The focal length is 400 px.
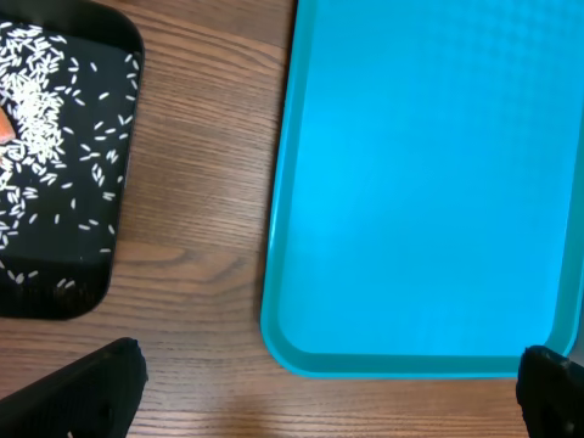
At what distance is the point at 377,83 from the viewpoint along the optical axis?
1.031ft

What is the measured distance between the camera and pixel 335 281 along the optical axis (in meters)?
0.316

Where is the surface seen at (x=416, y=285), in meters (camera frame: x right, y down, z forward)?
(0.107, 0.057, 0.330)

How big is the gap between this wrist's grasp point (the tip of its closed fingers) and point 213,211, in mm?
216

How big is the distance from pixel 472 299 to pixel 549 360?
28.8 centimetres

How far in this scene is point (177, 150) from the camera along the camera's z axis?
290 mm

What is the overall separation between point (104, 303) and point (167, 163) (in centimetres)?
10.7

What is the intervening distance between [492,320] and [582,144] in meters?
0.193

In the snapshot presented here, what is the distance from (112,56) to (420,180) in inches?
9.67

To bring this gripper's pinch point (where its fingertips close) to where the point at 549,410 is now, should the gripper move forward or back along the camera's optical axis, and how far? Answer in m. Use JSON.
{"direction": "back", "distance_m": 0.017}

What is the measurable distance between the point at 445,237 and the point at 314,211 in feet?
0.396

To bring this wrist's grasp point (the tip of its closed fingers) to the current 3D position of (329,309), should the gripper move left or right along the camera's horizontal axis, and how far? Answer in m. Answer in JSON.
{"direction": "right", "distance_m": 0.021}

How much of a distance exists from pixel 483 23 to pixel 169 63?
26.4cm

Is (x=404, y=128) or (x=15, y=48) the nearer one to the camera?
(x=15, y=48)

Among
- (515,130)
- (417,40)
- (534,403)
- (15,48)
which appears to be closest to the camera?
(534,403)

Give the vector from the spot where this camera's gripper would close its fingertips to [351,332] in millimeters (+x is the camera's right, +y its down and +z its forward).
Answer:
(40, 59, 226)

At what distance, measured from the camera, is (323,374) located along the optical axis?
1.006 ft

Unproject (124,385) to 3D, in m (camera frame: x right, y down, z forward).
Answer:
(-0.037, 0.037, 0.091)

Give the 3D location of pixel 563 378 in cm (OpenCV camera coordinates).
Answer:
(5.4, 3.2, 7.3)

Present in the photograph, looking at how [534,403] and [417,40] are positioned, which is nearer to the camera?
[534,403]

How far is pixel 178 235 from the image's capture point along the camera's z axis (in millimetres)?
293

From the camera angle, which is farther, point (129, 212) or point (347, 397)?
point (347, 397)

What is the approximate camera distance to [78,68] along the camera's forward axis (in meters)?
0.273

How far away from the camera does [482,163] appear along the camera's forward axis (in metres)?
0.336

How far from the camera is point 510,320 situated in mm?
350

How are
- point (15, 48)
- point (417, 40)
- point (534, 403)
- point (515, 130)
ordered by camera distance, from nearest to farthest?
point (534, 403)
point (15, 48)
point (417, 40)
point (515, 130)

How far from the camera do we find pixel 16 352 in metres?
0.278
